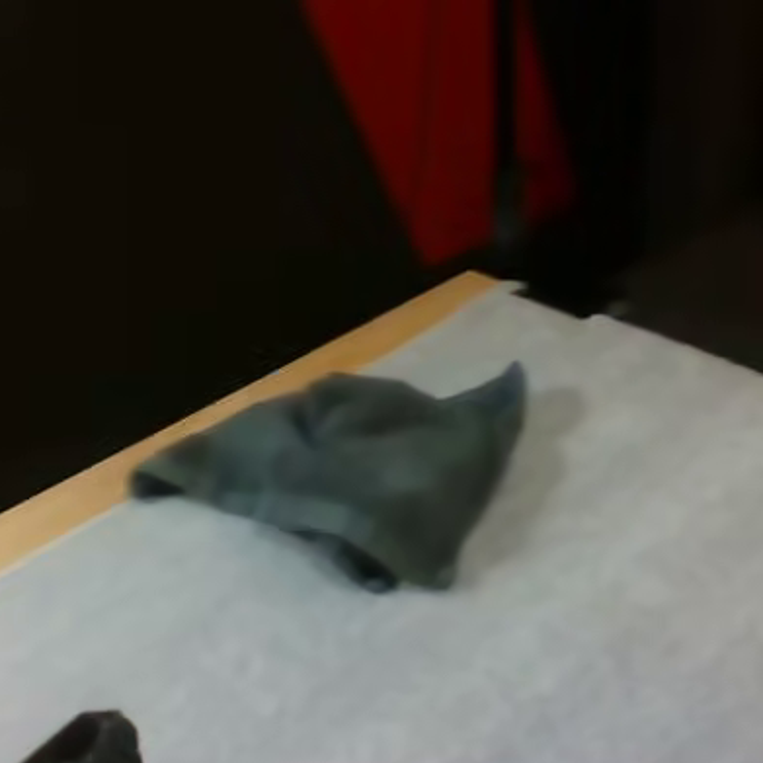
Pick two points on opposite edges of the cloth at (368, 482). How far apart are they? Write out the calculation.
Physical span ≈ 20.7 cm
Edges: (135, 495), (500, 475)
Span in pixels = √((500 − 135)² + (495 − 475)²) = 366 px
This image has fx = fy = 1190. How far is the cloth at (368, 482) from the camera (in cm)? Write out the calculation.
Distance = focal length × physical span ÷ span in pixels = 1190 × 20.7 ÷ 366 = 67.3 cm
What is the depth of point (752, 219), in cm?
134.2
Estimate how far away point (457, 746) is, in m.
0.524
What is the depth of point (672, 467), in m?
0.674
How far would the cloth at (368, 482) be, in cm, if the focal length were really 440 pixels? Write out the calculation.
Distance = focal length × physical span ÷ span in pixels = 440 × 20.7 ÷ 366 = 24.9 cm
